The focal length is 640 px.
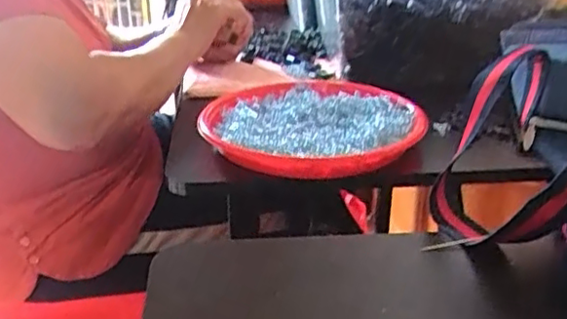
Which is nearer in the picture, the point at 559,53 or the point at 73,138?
the point at 559,53

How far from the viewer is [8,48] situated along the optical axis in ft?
2.324

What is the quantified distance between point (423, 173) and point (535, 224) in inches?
7.28

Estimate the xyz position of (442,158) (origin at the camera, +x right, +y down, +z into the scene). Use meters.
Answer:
(0.159, -0.001, 0.650)

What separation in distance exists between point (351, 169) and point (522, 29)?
19.4 cm

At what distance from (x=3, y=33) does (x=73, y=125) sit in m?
0.128

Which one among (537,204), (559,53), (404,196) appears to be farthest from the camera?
(404,196)

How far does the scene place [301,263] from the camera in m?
0.478

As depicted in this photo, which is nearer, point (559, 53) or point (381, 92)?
point (559, 53)

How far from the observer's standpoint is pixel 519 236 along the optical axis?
47.8 centimetres

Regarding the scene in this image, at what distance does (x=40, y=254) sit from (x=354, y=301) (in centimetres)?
55.0

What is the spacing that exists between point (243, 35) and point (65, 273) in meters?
0.446

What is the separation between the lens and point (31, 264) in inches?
33.46

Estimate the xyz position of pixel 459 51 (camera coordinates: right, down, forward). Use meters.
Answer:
(0.221, -0.136, 0.820)

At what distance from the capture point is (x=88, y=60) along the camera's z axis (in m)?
0.724

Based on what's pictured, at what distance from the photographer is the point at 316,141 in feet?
2.256

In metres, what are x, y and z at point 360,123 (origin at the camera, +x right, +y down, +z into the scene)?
(0.086, -0.040, 0.714)

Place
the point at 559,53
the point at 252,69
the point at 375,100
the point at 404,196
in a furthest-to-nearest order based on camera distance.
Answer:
the point at 252,69
the point at 375,100
the point at 404,196
the point at 559,53

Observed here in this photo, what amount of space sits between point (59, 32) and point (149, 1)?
179.1 centimetres

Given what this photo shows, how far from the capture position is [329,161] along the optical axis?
0.605 m

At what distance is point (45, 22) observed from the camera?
0.712 metres

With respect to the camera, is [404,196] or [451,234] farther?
[404,196]

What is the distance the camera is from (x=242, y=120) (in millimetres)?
723
